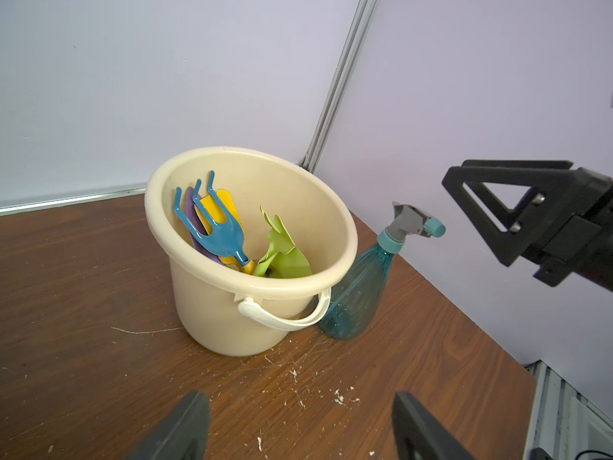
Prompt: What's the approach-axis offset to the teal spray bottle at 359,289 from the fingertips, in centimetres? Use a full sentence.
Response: The approach depth from the fingertips to the teal spray bottle at 359,289 is about 22.3 cm.

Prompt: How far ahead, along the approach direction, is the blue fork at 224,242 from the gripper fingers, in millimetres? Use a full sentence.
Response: In the gripper's forward direction, the gap from the tips to the blue fork at 224,242 measures 212 mm.

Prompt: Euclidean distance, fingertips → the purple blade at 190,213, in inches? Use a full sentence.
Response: The purple blade at 190,213 is located 9.1 in from the end effector's fingertips.

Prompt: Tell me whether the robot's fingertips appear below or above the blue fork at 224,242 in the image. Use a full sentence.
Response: In the image, the robot's fingertips are below the blue fork at 224,242.

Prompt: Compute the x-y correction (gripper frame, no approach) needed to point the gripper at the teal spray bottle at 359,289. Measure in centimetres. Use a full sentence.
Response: To center the teal spray bottle at 359,289 on the tool axis, the gripper moves 8.4 cm to the right and 11.6 cm down.

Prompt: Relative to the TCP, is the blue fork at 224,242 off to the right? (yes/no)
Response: no

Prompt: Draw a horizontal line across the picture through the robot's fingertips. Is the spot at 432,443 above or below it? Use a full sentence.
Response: The spot at 432,443 appears below the robot's fingertips in the picture.

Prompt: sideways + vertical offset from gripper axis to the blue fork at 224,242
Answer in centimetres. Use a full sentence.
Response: To line the gripper up with the blue fork at 224,242 in its own frame, it should move 8.5 cm to the left and 4.5 cm down.

